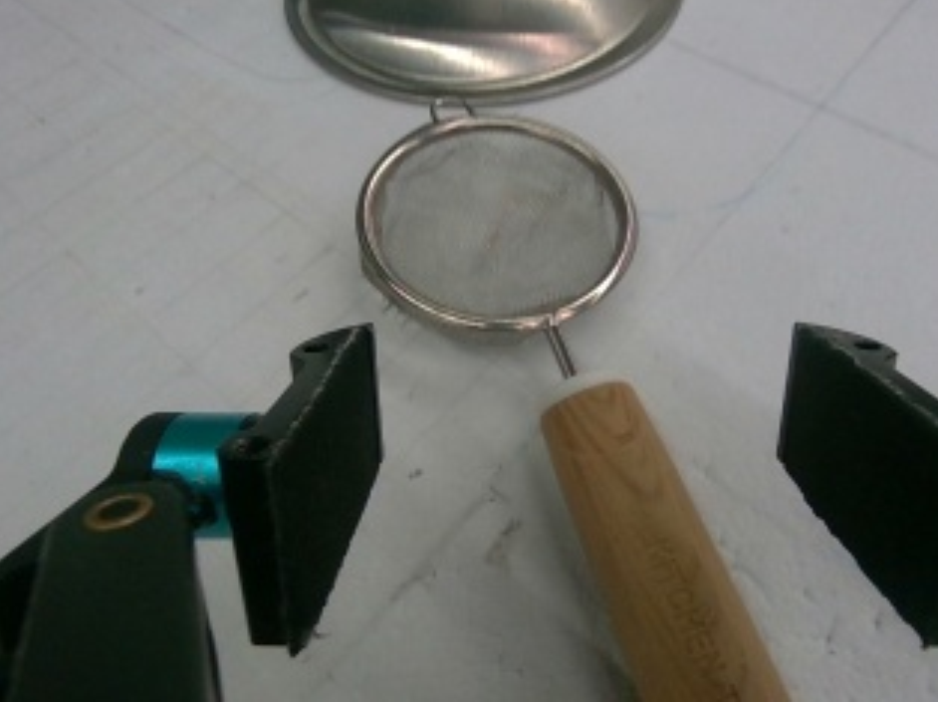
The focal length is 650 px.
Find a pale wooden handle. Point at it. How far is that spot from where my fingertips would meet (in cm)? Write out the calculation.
Where the fingertips would meet: at (564, 380), depth ≈ 11.2 cm
Pale wooden handle: at (652, 530), depth ≈ 11.5 cm
Ahead = object depth - fingertip depth = 11.5 - 11.2 = 0.3 cm
Right of the fingertips ≈ 1.6 cm
Down from the fingertips ≈ 2.7 cm
Total distance = √(ahead² + right² + down²) = √(0.3² + 1.6² + 2.7²) = 3.2 cm
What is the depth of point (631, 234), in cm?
16.8
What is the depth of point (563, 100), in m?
0.20
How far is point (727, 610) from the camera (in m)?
0.11
